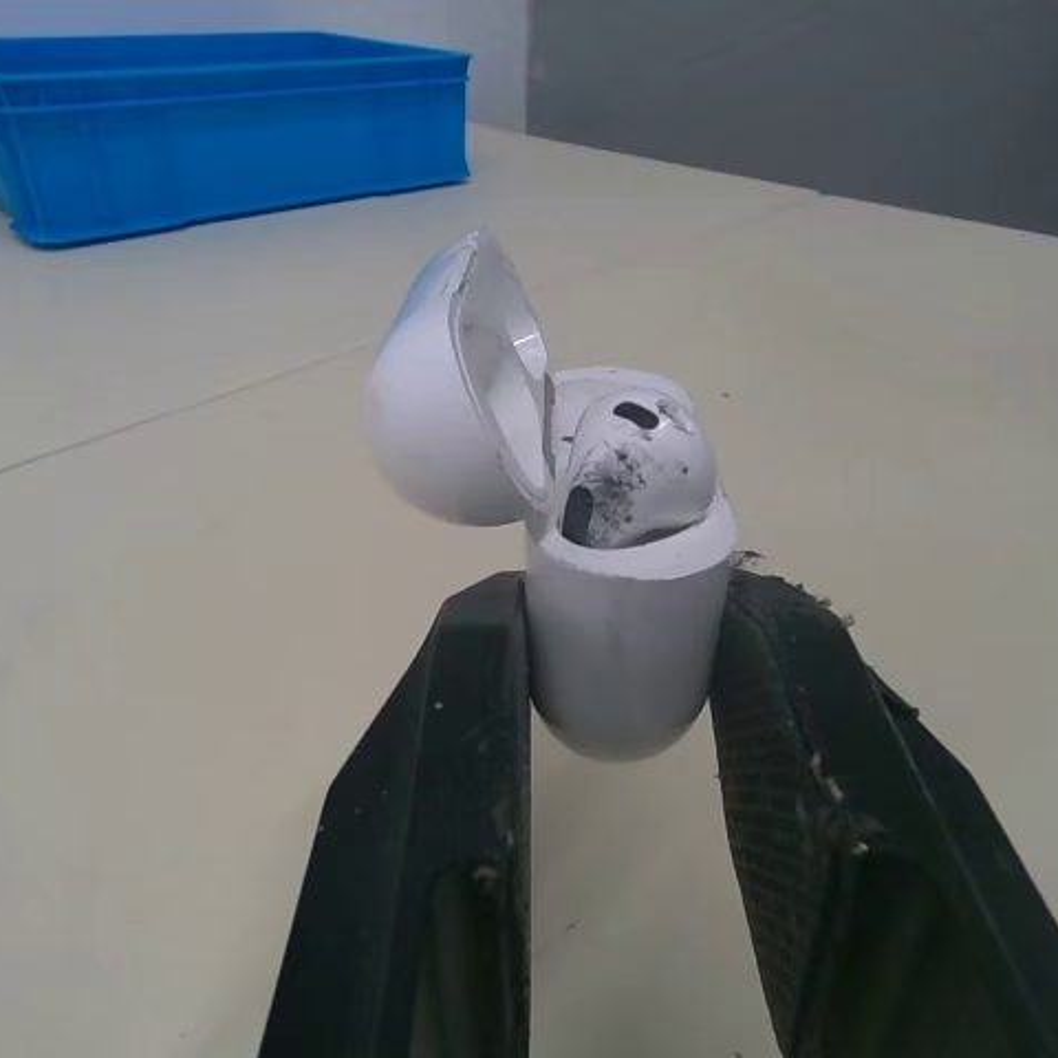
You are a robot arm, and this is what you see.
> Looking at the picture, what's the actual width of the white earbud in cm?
1.3
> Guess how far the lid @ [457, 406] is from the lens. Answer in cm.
7.5
